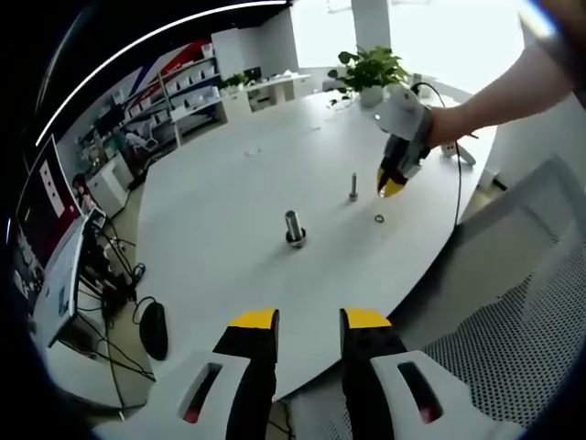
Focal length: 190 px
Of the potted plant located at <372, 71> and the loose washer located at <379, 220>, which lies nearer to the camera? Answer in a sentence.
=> Comparing the potted plant located at <372, 71> with the loose washer located at <379, 220>, the nearer to the camera is the loose washer.
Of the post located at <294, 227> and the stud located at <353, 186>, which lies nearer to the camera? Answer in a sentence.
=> Comparing the post located at <294, 227> with the stud located at <353, 186>, the nearer to the camera is the post.
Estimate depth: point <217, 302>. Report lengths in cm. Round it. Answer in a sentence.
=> From where the picture was taken, point <217, 302> is about 27cm away.
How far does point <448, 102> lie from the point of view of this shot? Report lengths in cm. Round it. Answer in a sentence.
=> Seen from the camera, point <448, 102> lies at a depth of 106cm.
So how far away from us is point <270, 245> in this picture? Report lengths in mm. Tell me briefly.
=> Looking through the camera, point <270, 245> is about 338mm away.
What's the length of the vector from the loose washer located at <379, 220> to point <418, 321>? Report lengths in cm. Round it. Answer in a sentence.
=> The Euclidean distance from the loose washer located at <379, 220> to point <418, 321> measures 19cm.
